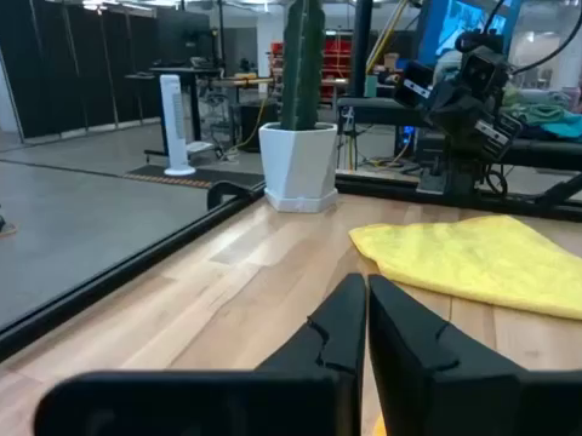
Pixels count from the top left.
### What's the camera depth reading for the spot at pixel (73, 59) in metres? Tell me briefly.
I'd say 4.99 m.

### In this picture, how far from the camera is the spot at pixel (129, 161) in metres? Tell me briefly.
It's 4.13 m away.

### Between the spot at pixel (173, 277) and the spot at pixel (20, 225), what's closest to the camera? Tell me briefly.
It's the spot at pixel (173, 277).

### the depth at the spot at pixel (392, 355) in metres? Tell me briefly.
It's 0.07 m away.

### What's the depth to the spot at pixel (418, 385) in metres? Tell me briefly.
It's about 0.06 m away.

